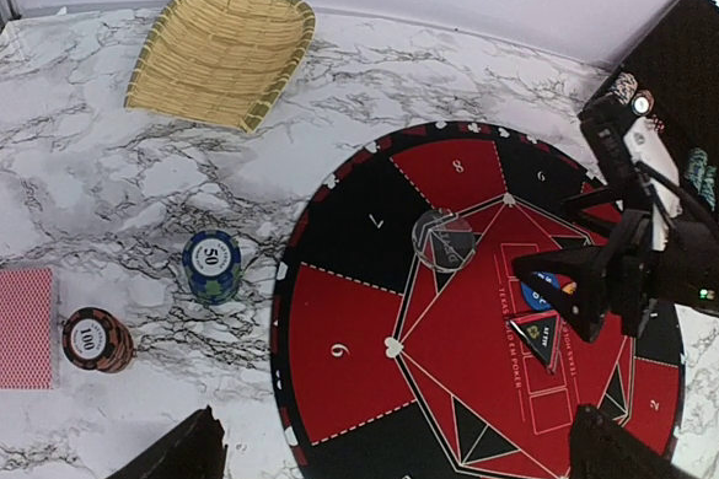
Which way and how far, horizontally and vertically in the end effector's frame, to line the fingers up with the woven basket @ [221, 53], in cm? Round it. 18 cm left and 9 cm up
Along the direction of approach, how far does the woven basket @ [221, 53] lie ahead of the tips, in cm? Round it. 37 cm
